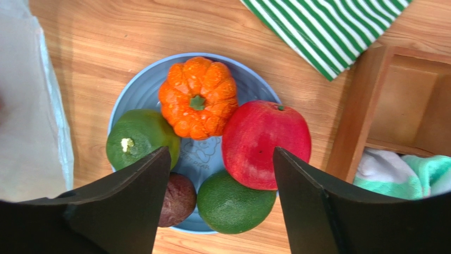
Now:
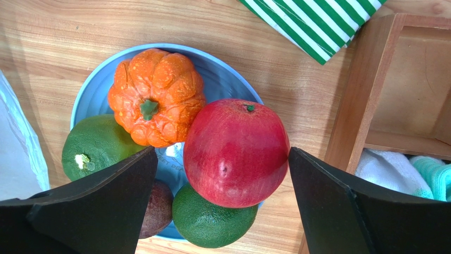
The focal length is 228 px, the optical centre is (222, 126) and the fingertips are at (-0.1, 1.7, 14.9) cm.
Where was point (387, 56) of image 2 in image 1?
[383, 76]
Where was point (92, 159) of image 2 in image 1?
[136, 144]
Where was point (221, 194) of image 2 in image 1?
[254, 173]
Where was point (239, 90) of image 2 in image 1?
[262, 97]
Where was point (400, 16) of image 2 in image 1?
[391, 47]
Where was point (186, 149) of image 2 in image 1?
[226, 136]
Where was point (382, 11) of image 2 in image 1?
[376, 44]
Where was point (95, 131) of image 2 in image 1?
[142, 119]
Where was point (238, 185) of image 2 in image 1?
[269, 166]
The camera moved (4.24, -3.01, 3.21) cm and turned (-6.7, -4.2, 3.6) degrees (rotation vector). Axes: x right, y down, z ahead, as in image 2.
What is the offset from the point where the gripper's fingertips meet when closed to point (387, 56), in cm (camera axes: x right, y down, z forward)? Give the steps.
Match in image 1: (383, 76)
Lens distortion: small
Corrected for the turn = (383, 76) rotated by (6.7, 4.2, -3.6) degrees = (412, 32)
Disparity in x = 412 − 387 = 25 px
Pixels from centre = 412 − 222 = 190 px
Depth = (focal length × move right − pixels from centre × move ahead) / disparity = (228 × 4.24 − 190 × 3.21) / 25 = (966.72 − 609.9) / 25 = 356.82 / 25 = 14.3 cm
Right of the camera ≈ 10.5 cm
Down from the camera ≈ -4.4 cm
From the fingertips = (right, down, depth) − fingertips = (10.5, -4.4, 14.3) − (-0.1, 1.7, 14.9) = (10.6, -6.1, -0.6) cm
If I closed now, would that point be between the fingertips? no
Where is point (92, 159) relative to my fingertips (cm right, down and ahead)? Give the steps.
Match in image 1: (136, 144)
Lens distortion: small
Corrected for the turn = (136, 144) rotated by (6.7, 4.2, -3.6) degrees = (155, 122)
Disparity in x = 155 − 92 = 63 px
Pixels from centre = 155 − 222 = -67 px
Depth = (focal length × move right − pixels from centre × move ahead) / disparity = (228 × 4.24 − (-67) × 3.21) / 63 = (966.72 − (-215.07)) / 63 = 1181.79 / 63 = 18.8 cm
Right of the camera ≈ -10.9 cm
Down from the camera ≈ 2.8 cm
From the fingertips = (right, down, depth) − fingertips = (-10.9, 2.8, 18.8) − (-0.1, 1.7, 14.9) = (-10.8, 1.1, 3.9) cm
If I closed now, would that point be between the fingertips? no
